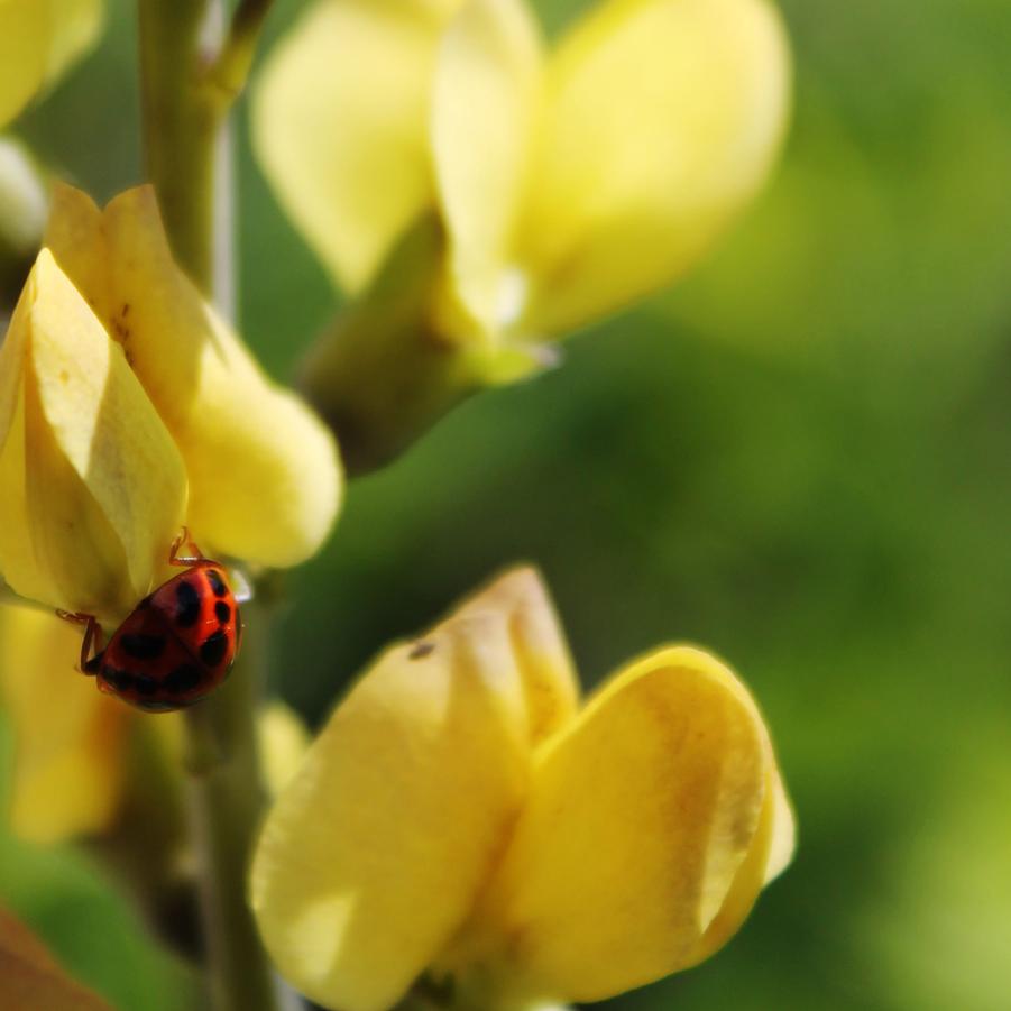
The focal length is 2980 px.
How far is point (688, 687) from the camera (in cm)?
11.2
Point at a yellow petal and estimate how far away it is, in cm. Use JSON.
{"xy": [203, 389], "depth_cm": 10.8}
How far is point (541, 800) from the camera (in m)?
0.12
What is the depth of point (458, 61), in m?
0.13
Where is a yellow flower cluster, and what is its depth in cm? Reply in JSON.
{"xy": [521, 820], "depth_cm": 11.7}
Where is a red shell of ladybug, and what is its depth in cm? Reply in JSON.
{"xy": [169, 637], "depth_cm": 10.7}
